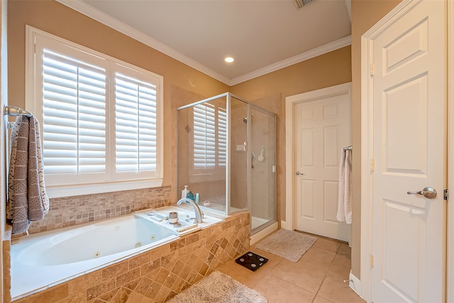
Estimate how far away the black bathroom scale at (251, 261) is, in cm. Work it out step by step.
Opposite edges: (235, 261), (268, 259)
Actual size ≈ 36.2 cm
Size in pixels = √((268 − 235)² + (261 − 259)²) = 33 px
Focal length ≈ 180 px
Distance from the camera = focal length × actual size ÷ size in pixels = 180 × 36.2 ÷ 33 = 197.5 cm
